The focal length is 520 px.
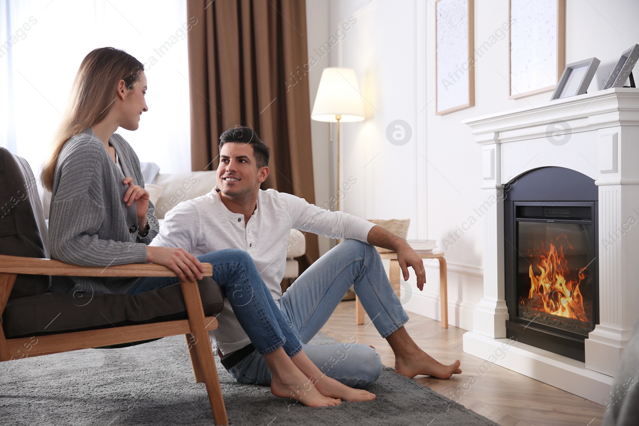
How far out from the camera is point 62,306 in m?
1.31

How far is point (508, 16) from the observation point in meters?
2.40

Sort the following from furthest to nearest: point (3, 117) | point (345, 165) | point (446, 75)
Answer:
point (345, 165), point (3, 117), point (446, 75)

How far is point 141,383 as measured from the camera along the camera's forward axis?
1.84m

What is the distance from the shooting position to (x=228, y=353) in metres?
1.69

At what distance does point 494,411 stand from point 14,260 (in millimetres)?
1363

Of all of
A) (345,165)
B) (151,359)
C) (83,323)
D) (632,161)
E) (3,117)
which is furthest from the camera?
(345,165)

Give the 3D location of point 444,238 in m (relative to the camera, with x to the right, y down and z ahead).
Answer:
(0.69, 0.14, 2.90)

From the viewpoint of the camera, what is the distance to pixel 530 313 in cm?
207

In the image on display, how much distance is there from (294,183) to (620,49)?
2650mm

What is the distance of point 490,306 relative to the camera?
2.21 meters

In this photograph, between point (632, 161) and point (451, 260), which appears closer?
point (632, 161)

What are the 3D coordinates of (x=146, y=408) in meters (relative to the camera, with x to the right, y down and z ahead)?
(-0.52, 0.59, 1.58)

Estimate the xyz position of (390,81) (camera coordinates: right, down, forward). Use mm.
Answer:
(463, -856, 3406)

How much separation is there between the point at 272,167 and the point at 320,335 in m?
1.86

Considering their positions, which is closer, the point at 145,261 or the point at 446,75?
the point at 145,261

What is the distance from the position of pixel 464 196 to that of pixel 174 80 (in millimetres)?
2358

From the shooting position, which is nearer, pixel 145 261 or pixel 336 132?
pixel 145 261

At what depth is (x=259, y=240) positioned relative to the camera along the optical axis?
5.73 feet

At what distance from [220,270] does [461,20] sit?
6.57 feet

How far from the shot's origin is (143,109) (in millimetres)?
1581

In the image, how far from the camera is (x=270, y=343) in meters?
1.45

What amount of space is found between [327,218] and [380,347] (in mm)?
780
